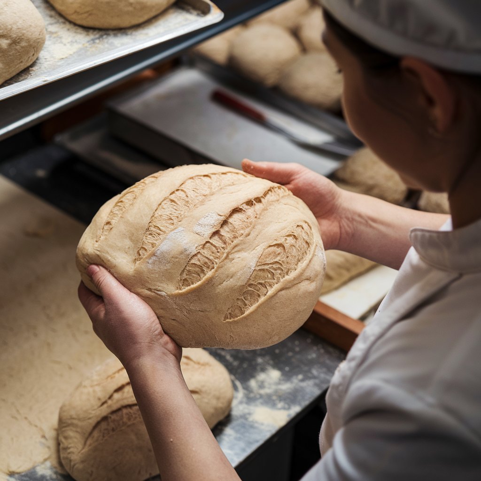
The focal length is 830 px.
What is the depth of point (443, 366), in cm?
74.4
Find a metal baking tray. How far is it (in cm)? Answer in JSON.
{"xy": [206, 125], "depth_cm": 140.9}
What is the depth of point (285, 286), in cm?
95.1
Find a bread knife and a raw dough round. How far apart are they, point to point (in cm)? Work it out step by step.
Bread knife: at (280, 126), depth ≈ 143.1 cm
Raw dough round: at (211, 255), depth ≈ 94.5 cm
Difference in the image plane ≈ 23.5 cm
Depth difference = 143.1 - 94.5 = 48.6 cm
Total distance = √(difference in the image plane² + depth difference²) = √(23.5² + 48.6²) = 54.0 cm
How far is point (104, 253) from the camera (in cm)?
96.6
